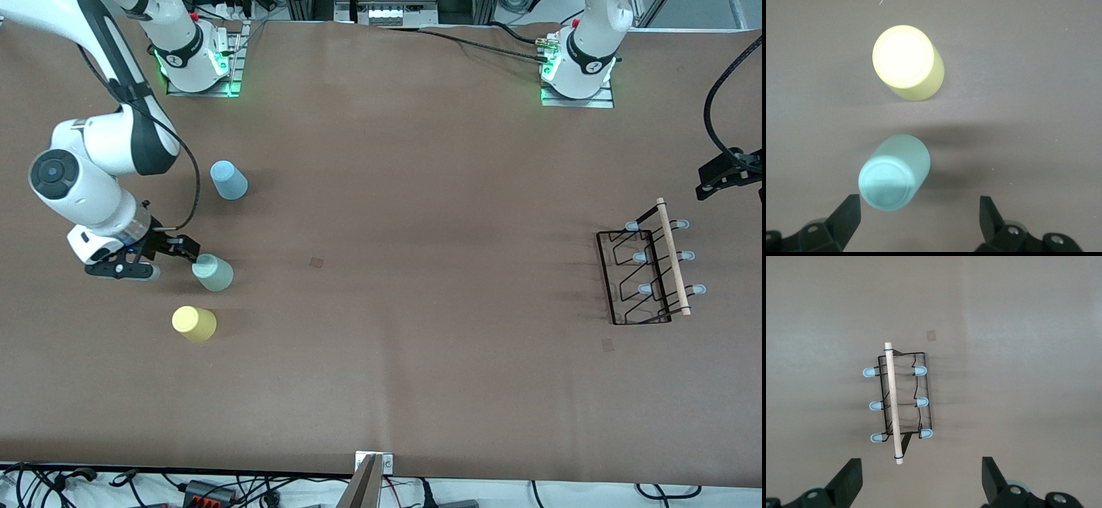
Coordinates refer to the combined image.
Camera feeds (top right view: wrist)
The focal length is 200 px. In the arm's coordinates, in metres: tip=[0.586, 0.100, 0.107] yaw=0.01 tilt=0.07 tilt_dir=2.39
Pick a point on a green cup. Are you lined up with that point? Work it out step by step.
Green cup: at (895, 172)
Going straight down, the gripper lands at: (929, 169)
Offset right in the image ≈ -0.028 m
Offset up in the image ≈ 0.015 m
Image right, in the arm's axes = (cos(yaw), sin(yaw)) = (cos(0.01), sin(0.01)) = (1.000, 0.010)
Image up, in the arm's axes = (-sin(yaw), cos(yaw)) = (-0.010, 1.000)
Move = offset right × image right + offset up × image up = -0.028 × (1.000, 0.010) + 0.015 × (-0.010, 1.000) = (-0.028, 0.015) m
Goal = tip + move = (0.586, 0.100) + (-0.028, 0.015) = (0.558, 0.115) m
Length of the move = √((-0.028)² + 0.015²) = 0.032 m
Lined up (within 0.02 m)? 0.032 ≥ 0.02, so no
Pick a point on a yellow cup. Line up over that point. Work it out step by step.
Yellow cup: at (907, 62)
Going straight down, the gripper lands at: (929, 169)
Offset right in the image ≈ -0.014 m
Offset up in the image ≈ 0.116 m
Image right, in the arm's axes = (cos(yaw), sin(yaw)) = (cos(0.01), sin(0.01)) = (1.000, 0.010)
Image up, in the arm's axes = (-sin(yaw), cos(yaw)) = (-0.010, 1.000)
Move = offset right × image right + offset up × image up = -0.014 × (1.000, 0.010) + 0.116 × (-0.010, 1.000) = (-0.015, 0.116) m
Goal = tip + move = (0.586, 0.100) + (-0.015, 0.116) = (0.571, 0.216) m
Length of the move = √((-0.015)² + 0.116²) = 0.117 m
Already lined up (within 0.02 m)? 0.117 ≥ 0.02, so no
